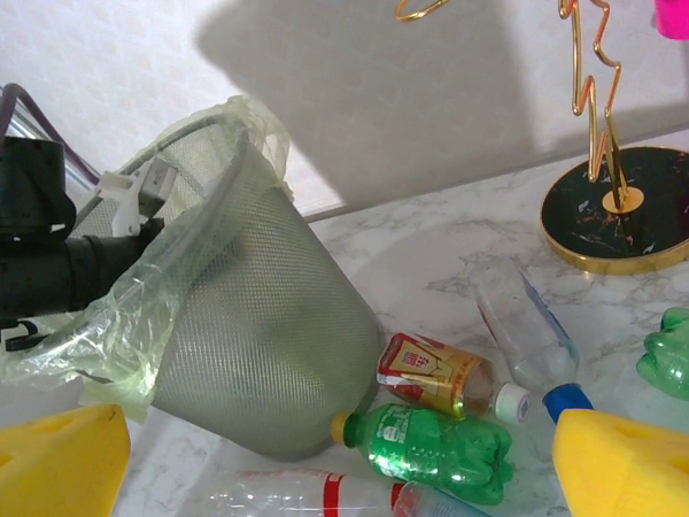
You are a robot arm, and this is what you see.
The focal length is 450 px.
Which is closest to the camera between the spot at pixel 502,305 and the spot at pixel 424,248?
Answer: the spot at pixel 502,305
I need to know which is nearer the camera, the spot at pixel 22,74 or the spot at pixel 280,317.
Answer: the spot at pixel 280,317
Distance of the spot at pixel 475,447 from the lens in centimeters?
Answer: 34.1 centimetres
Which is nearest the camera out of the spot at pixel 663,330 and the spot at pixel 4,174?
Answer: the spot at pixel 4,174
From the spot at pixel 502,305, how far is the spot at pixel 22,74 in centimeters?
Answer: 76.6 centimetres
